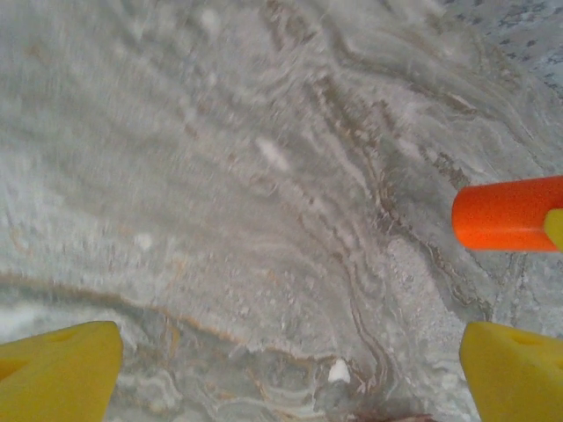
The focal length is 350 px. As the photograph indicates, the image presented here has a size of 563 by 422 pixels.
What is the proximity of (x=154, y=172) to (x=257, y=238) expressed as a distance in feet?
0.277

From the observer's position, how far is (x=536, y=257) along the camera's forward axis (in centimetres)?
43.1

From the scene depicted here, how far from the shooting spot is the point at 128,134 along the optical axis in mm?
221

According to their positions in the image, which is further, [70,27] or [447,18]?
[447,18]

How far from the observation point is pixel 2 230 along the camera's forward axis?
18.4 cm

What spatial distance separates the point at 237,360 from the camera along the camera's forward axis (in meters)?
0.235

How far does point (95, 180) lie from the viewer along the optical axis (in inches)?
8.21

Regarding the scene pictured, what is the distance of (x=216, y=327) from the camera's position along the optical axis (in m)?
0.232

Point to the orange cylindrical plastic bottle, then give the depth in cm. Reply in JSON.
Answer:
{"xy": [506, 214], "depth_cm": 24.6}

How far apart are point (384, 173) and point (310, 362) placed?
0.589ft

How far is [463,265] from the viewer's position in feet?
1.185

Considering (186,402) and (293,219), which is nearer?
(186,402)

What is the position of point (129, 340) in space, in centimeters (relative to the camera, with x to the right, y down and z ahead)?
(-9.4, 7.8, 20.6)

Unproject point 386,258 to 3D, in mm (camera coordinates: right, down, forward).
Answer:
(91, 43, 311)

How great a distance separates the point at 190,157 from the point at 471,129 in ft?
1.089

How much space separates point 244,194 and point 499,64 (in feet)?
1.354

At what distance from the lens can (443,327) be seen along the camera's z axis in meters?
0.335

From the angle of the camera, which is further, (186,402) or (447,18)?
(447,18)
